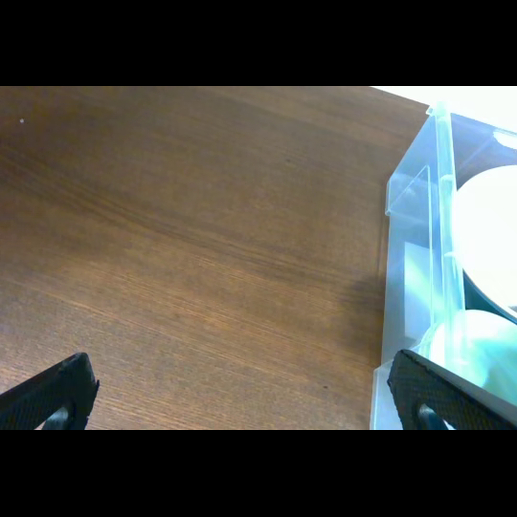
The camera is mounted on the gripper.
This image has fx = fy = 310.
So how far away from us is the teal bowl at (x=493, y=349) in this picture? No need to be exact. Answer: 30 cm
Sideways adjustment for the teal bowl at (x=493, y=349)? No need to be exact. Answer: 24 cm to the right
